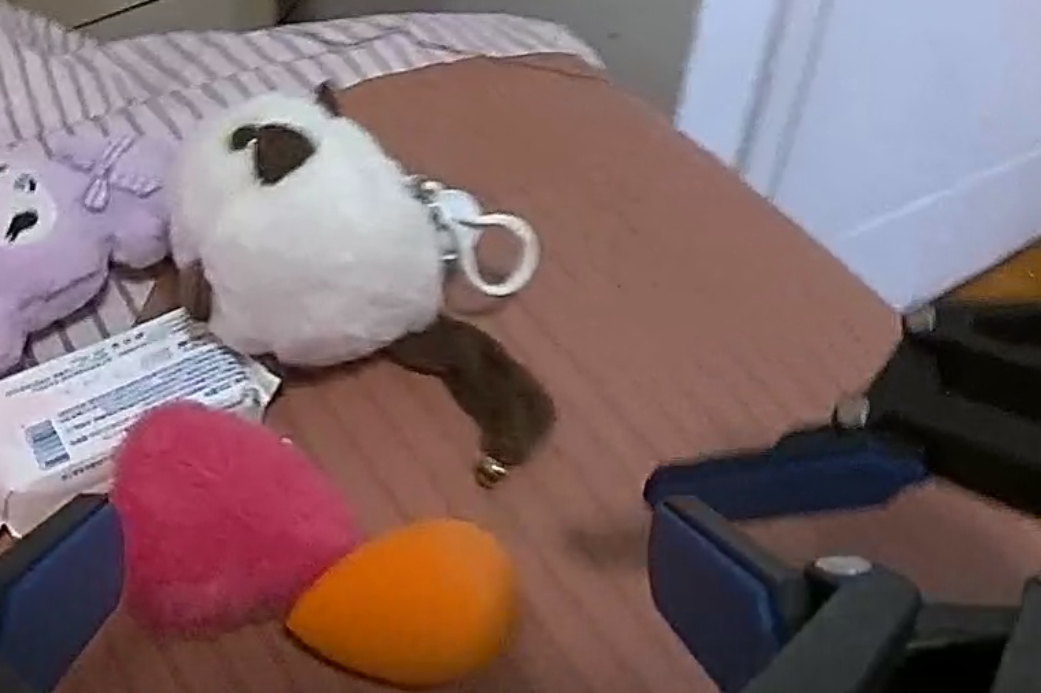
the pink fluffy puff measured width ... 57 mm
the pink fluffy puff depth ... 231 mm
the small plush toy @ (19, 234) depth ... 301 mm
